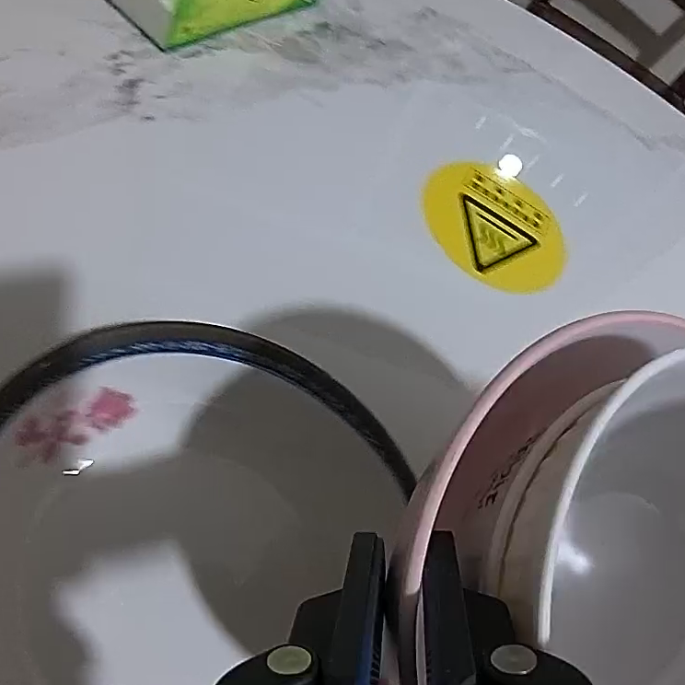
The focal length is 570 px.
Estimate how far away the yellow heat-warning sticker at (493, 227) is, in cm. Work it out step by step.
Physical size ≈ 9.8 cm
Endpoints: (426, 182), (560, 271)
Size in the image = sqrt((560 - 426)^2 + (271 - 182)^2) = 161 px
Distance = focal length * physical size / size in the image = 570 * 9.8 / 161 = 34.7 cm
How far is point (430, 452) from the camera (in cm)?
26.1
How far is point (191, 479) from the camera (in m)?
0.20
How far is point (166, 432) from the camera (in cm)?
19.7
